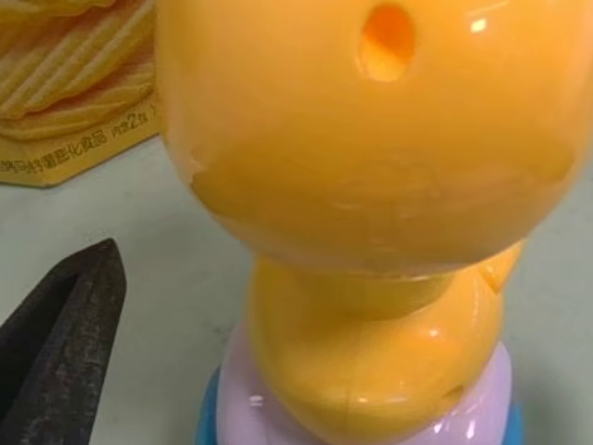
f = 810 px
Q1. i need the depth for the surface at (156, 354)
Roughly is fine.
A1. ~0.17m

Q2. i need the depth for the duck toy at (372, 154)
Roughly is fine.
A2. ~0.07m

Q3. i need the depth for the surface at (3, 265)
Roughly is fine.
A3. ~0.19m

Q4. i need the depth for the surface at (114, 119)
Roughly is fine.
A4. ~0.20m

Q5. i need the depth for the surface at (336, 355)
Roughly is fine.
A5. ~0.11m

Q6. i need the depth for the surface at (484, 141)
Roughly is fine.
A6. ~0.07m

